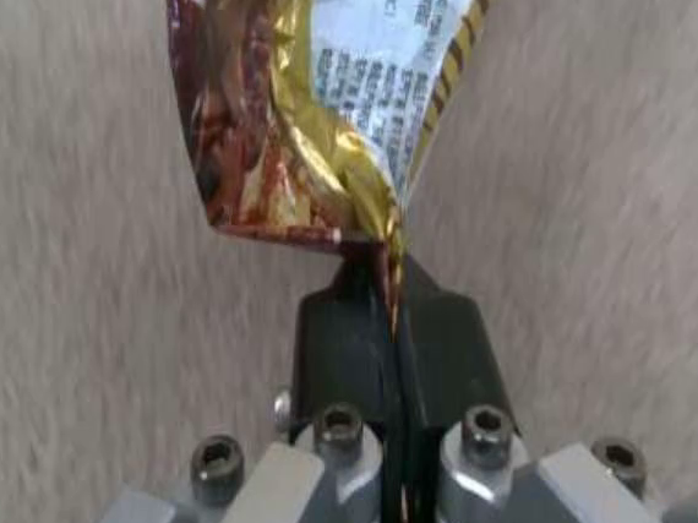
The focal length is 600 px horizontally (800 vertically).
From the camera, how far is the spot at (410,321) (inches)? Approx. 4.5 in
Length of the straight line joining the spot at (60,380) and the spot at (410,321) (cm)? Approx. 8.0 cm
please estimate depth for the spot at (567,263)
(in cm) Approx. 14.9 cm
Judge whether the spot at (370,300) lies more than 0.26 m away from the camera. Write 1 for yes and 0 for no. 0
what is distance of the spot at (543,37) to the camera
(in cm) Approx. 16.4 cm
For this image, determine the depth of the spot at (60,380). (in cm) Approx. 13.2 cm
